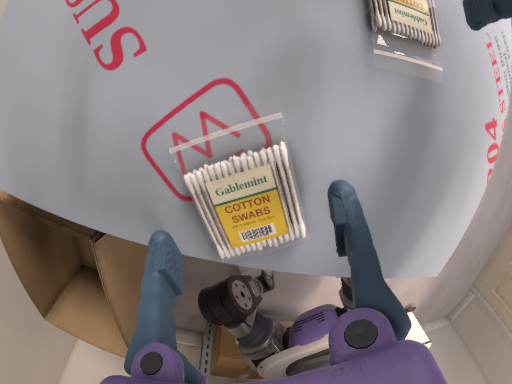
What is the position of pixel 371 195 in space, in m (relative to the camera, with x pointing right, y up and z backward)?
(0.095, -0.003, -0.161)

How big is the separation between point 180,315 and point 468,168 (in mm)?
1319

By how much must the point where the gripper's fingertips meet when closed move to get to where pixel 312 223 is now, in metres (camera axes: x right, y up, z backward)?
(0.049, -0.004, -0.034)

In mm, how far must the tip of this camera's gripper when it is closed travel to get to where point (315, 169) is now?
62

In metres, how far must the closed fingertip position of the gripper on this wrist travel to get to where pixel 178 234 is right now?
0.069

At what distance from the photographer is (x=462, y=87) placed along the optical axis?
12.2 centimetres

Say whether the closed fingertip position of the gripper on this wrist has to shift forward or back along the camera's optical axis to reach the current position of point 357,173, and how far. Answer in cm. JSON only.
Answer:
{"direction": "forward", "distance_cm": 1.9}

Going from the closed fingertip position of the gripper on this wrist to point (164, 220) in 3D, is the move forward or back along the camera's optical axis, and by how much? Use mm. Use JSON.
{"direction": "forward", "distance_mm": 27}

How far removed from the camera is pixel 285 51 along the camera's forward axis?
11.7 cm

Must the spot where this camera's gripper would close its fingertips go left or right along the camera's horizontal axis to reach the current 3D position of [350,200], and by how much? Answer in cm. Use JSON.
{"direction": "right", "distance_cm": 5.4}

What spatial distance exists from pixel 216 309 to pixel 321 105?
536 millimetres

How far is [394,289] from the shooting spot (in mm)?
1062

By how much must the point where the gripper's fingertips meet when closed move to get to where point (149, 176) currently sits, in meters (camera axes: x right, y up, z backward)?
(-0.075, 0.032, -0.012)

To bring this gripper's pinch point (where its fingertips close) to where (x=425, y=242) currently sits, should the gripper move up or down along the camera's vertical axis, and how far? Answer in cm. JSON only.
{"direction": "down", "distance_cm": 3.7}

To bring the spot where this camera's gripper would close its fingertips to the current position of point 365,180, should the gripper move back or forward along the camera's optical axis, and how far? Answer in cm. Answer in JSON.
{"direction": "forward", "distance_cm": 2.1}

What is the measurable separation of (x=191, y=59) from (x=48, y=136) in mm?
148

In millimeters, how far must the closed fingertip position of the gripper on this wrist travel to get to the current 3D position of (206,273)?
867

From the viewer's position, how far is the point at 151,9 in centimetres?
9.7

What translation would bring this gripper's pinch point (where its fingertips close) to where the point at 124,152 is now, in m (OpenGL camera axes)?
(-0.093, 0.050, -0.003)

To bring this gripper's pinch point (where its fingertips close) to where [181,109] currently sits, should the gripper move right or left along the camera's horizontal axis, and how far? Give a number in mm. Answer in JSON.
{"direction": "left", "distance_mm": 45}
